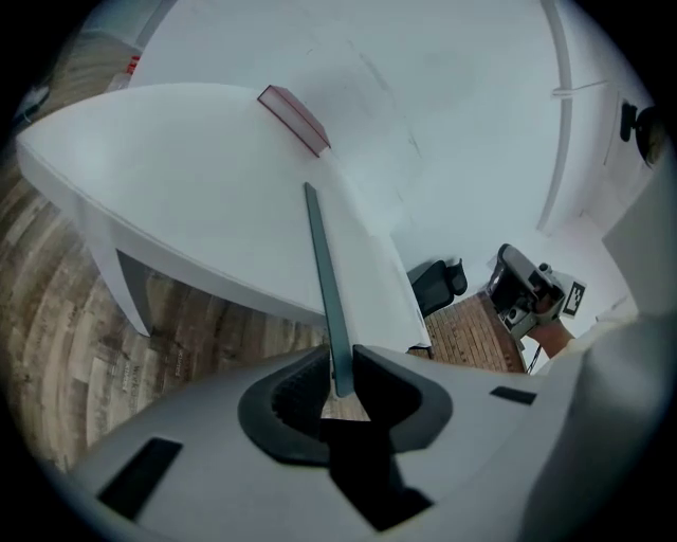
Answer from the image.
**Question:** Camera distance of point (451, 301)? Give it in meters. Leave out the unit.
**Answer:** 1.216

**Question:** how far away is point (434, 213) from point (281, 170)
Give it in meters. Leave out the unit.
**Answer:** 0.852

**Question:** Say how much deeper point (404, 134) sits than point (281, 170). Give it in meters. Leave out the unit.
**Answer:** 0.304

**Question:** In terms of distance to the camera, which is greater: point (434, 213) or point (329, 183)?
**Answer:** point (434, 213)

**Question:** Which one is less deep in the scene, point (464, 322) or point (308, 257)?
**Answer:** point (308, 257)

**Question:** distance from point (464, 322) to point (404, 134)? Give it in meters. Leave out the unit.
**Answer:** 1.668

